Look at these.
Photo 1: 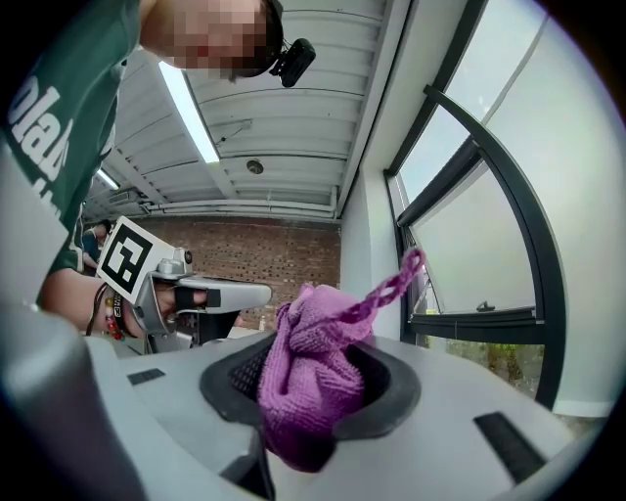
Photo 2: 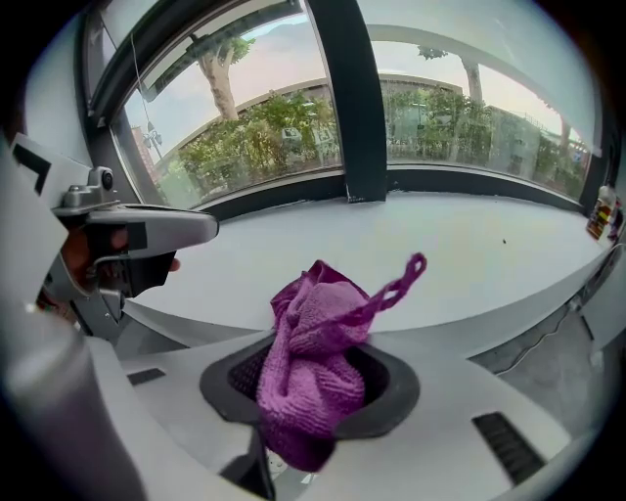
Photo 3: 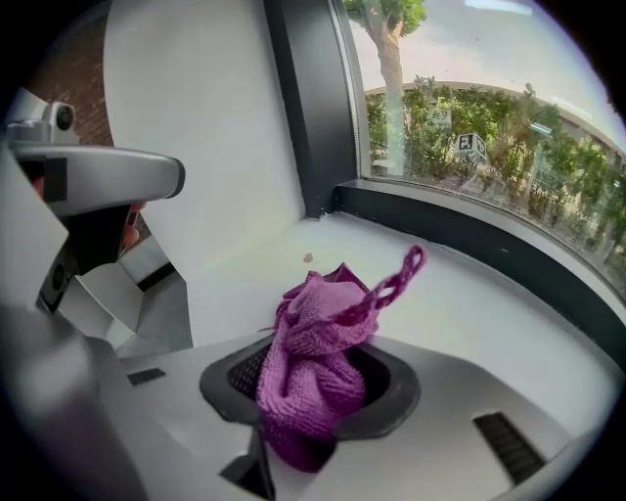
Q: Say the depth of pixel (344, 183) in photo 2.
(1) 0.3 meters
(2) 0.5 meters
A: 1
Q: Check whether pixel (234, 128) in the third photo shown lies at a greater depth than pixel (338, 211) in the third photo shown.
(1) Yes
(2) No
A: 2
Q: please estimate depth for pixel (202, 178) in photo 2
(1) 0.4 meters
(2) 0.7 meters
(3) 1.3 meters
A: 1
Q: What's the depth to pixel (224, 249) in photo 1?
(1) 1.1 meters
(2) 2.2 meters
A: 2
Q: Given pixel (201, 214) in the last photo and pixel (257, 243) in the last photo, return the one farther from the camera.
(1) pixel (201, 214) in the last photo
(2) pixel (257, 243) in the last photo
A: 2
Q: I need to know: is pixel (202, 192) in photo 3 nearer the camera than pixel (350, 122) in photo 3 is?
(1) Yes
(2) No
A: 1
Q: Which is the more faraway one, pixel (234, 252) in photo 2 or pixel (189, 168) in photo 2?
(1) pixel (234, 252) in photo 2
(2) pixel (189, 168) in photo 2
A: 2
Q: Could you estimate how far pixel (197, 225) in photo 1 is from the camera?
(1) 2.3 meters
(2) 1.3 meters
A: 1
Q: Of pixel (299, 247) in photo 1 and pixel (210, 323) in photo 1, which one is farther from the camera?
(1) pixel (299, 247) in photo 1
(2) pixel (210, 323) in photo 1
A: 1
